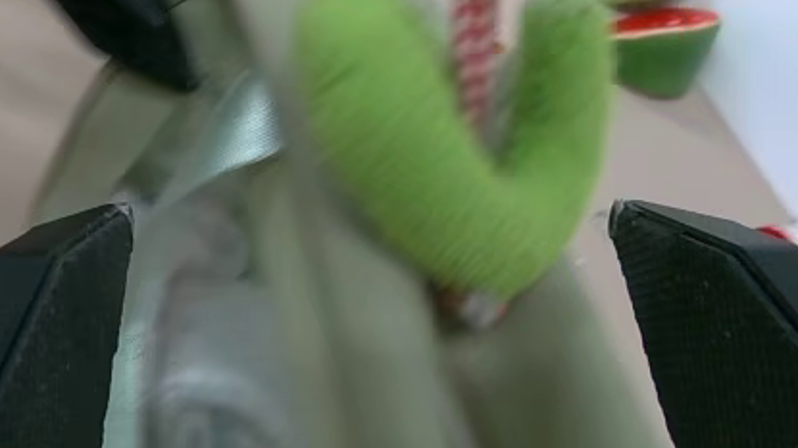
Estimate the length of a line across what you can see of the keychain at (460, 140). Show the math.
Actual size ≈ 5.3 cm
Edges: (317, 142), (605, 139)
Size in the image = √((605 − 317)² + (142 − 139)²) = 288 px
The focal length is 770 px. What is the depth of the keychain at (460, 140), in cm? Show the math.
Depth = focal length × actual size / size in the image = 770 × 5.3 / 288 = 14.2 cm
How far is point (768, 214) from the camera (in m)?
0.560
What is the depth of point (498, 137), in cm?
14.1
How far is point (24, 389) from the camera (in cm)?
6.6
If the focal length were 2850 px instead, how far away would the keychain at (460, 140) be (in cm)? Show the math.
Depth = focal length × actual size / size in the image = 2850 × 5.3 / 288 = 52.4 cm
